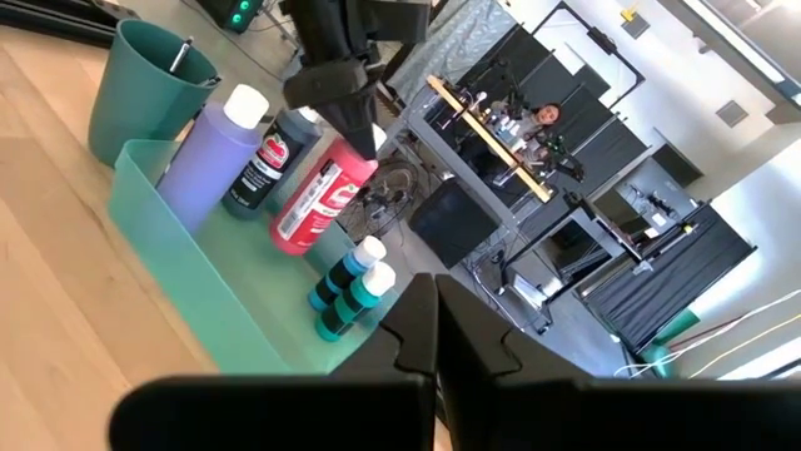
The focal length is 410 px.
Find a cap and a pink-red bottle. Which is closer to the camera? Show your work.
Cap: pixel (245, 107), depth ≈ 31.1 cm
Pink-red bottle: pixel (341, 173), depth ≈ 38.7 cm
Compare the depths: 31.1 < 38.7
Answer: cap
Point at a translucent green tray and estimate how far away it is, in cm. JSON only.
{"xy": [207, 264], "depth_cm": 30.0}
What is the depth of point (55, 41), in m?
0.452
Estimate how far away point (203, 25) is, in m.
2.918
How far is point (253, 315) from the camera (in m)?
0.385
